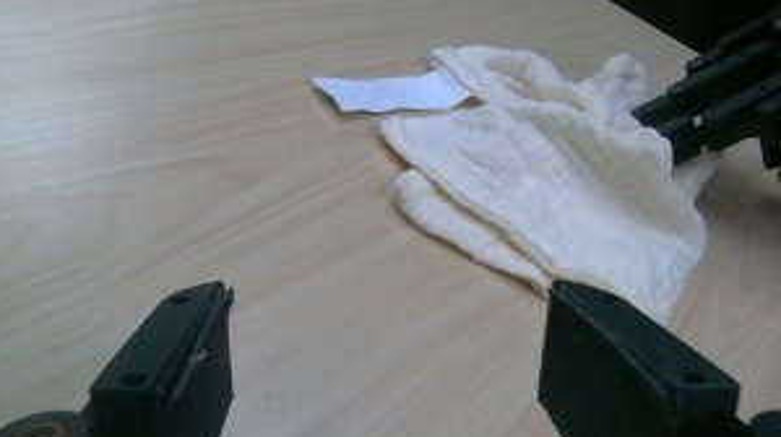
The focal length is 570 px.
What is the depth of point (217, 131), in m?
0.241
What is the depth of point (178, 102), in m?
0.246
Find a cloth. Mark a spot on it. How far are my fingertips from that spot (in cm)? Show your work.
Where the fingertips would meet: pixel (381, 324), depth ≈ 11.4 cm
Cloth: pixel (545, 185), depth ≈ 27.9 cm
Forward = object depth − fingertip depth = 27.9 − 11.4 = 16.5 cm
Right of the fingertips ≈ 9.5 cm
Down from the fingertips ≈ -5.7 cm
Straight-line distance = √(forward² + right² + down²) = √(16.5² + 9.5² + (-5.7)²) = 19.9 cm
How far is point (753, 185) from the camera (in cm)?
36.1
